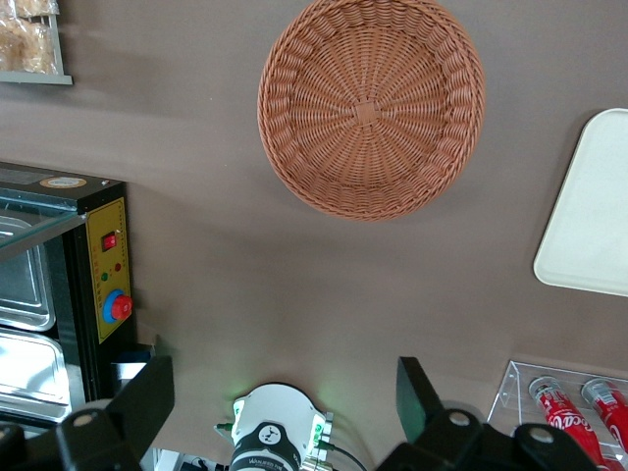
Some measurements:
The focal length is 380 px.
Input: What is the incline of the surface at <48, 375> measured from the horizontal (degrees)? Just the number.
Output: 2
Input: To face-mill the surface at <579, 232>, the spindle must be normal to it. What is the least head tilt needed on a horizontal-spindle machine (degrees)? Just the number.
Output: 89
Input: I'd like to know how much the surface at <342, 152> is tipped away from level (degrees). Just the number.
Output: 2
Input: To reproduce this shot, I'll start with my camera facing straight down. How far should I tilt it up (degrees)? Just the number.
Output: 22
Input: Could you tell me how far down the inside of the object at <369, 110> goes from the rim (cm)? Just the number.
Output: 5
